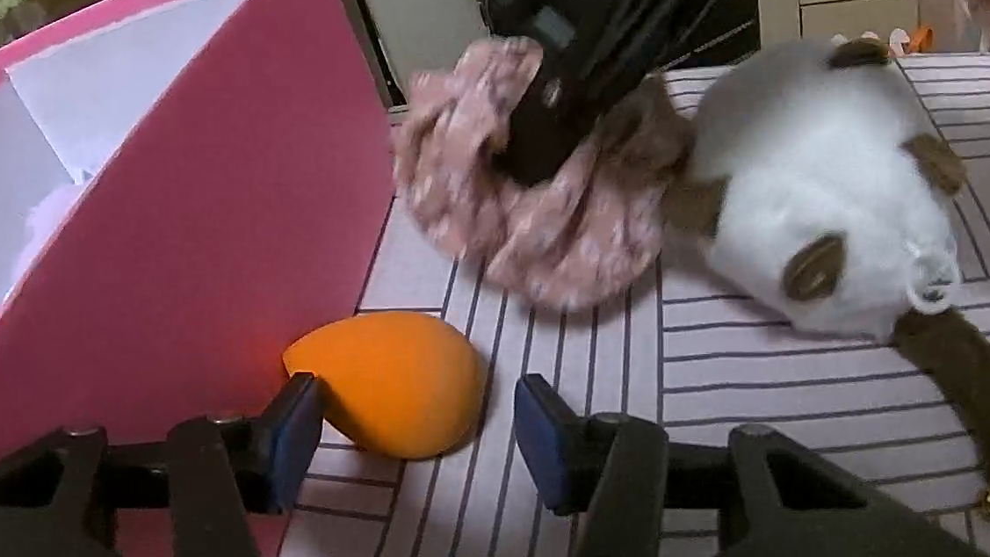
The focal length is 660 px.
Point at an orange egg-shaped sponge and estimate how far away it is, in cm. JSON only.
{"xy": [404, 380], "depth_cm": 16.3}
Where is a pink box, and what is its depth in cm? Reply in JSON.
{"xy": [214, 103], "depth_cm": 16.3}
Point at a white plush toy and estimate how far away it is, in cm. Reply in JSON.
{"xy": [814, 190], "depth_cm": 14.1}
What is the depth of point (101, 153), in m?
0.329
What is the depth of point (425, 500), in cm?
17.0
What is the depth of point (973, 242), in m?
0.159
